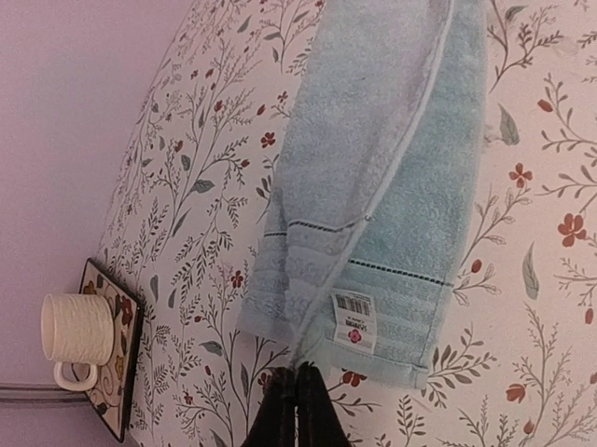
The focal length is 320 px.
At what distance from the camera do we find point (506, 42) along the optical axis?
175 millimetres

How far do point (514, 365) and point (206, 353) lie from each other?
247 millimetres

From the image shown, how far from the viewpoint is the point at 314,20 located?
29.1 centimetres

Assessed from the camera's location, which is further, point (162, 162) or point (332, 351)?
point (162, 162)

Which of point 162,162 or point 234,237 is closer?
point 234,237

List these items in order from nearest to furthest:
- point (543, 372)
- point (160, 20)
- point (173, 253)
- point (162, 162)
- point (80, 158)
1. point (543, 372)
2. point (173, 253)
3. point (162, 162)
4. point (80, 158)
5. point (160, 20)

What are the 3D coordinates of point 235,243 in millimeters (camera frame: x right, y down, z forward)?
(-53, 22, 277)

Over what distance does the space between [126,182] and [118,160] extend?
0.06 meters

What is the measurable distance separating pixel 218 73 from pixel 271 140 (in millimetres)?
160

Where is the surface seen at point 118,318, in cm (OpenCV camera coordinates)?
(-23.2, 13.0, 35.9)

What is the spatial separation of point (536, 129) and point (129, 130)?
0.55 m

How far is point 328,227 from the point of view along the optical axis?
22.4cm

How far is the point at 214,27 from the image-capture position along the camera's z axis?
0.41 meters

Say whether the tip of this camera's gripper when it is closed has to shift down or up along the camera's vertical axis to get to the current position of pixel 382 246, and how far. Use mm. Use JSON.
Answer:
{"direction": "up", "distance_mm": 34}

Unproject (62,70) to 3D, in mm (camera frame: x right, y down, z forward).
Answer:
(-356, -227, 358)

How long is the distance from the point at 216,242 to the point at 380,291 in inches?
6.37

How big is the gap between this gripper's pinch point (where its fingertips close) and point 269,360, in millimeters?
150

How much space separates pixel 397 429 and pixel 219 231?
0.22 metres

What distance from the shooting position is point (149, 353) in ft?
1.05

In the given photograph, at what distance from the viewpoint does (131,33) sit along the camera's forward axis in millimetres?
433

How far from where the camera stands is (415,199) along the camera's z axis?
0.19 meters

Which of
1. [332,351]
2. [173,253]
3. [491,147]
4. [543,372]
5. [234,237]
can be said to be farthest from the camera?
[173,253]

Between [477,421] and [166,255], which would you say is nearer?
[477,421]

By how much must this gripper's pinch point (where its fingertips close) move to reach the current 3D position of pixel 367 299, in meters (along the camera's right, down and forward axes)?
(0.047, 0.001, 0.105)

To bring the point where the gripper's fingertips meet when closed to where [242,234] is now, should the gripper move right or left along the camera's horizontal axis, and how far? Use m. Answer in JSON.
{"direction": "left", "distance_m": 0.046}

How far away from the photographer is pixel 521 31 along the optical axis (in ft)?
0.55

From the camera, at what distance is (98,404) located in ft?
1.14
